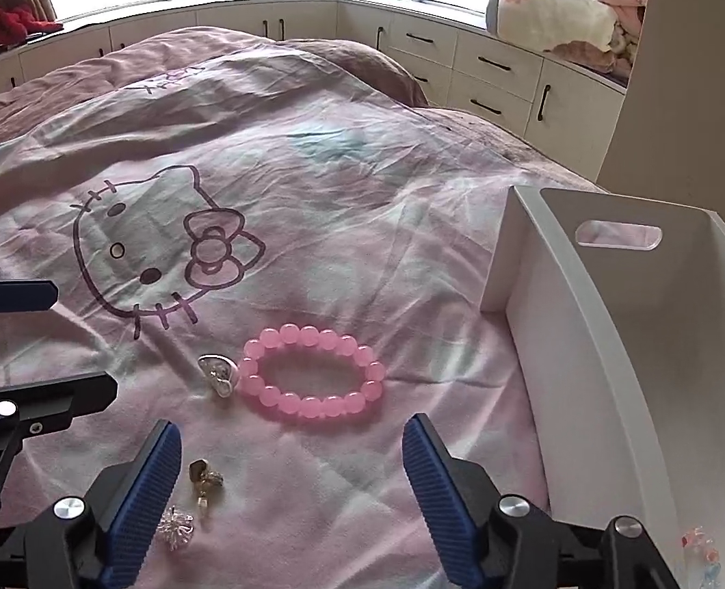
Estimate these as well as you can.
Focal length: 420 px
The depth of pixel (x=241, y=104) is 43.7 cm.
Pixel (x=225, y=154) sits 35.7 cm from the camera.
The actual distance between pixel (x=246, y=527) and pixel (x=225, y=154) is close to 31.3 cm.
Pixel (x=243, y=40) and pixel (x=504, y=83) sit about 92.2 cm from each other.
